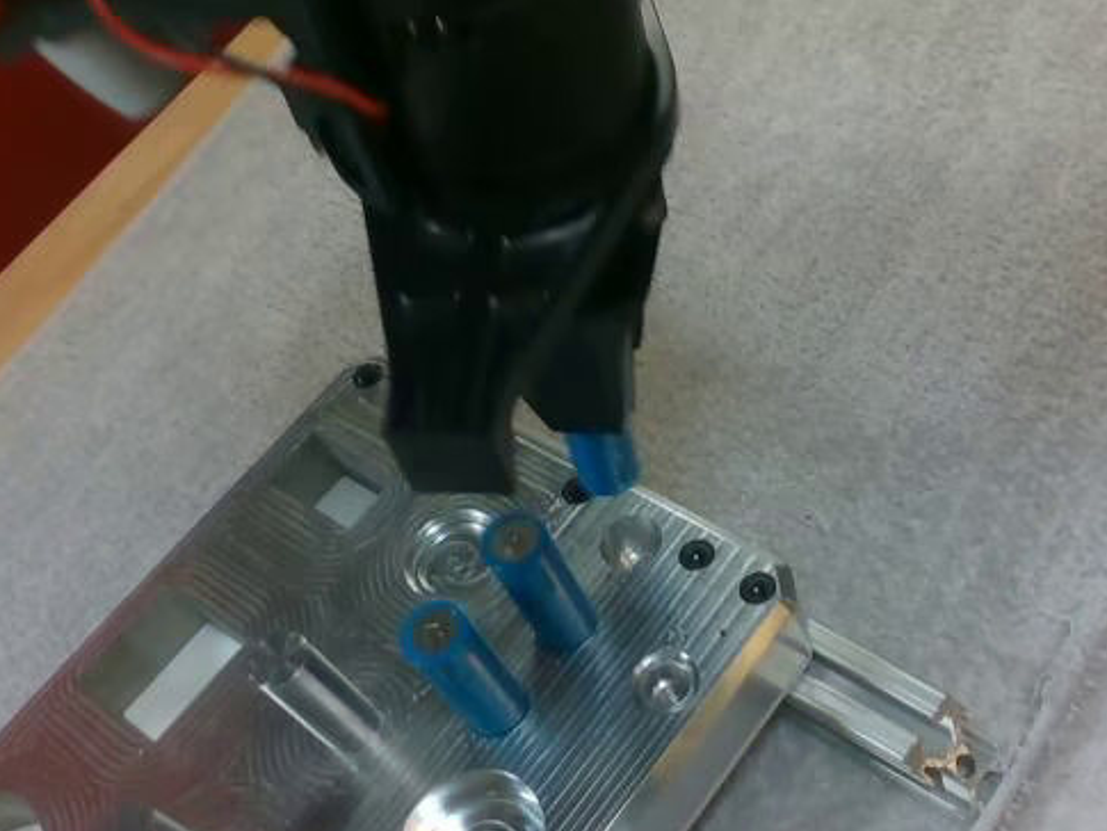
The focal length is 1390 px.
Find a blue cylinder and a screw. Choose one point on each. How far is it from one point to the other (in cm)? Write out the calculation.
Blue cylinder: at (443, 642), depth ≈ 34.6 cm
Screw: at (697, 551), depth ≈ 39.9 cm
Offset across the image ≈ 6.7 cm
Depth offset = 39.9 - 34.6 = 5.3 cm
Distance = √(offset across the image² + depth offset²) = √(6.7² + 5.3²) = 8.5 cm
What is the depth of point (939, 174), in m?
0.531
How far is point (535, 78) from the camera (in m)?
0.251
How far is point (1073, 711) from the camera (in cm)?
41.0
